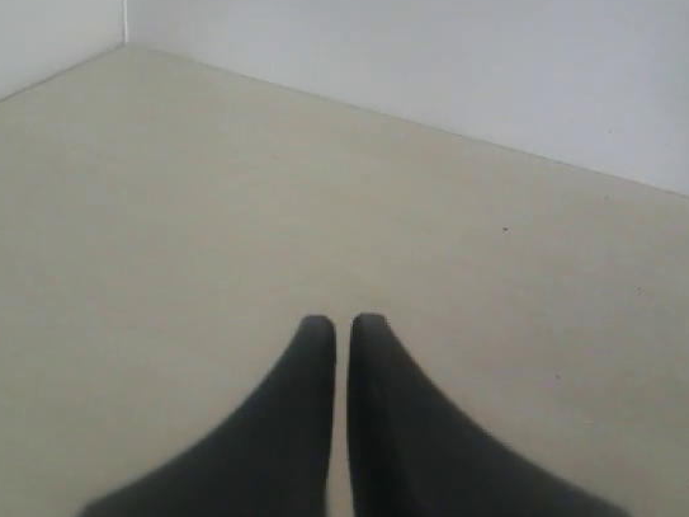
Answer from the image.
Measured point to point, the table at pixel column 198, row 207 and pixel column 251, row 319 are 12.8 cm apart.
Measured point to point, pixel column 594, row 214 and pixel column 230, row 98 are 37.8 cm apart.
Measured point to point, pixel column 369, row 428 and pixel column 387, row 142 are 56.0 cm apart.
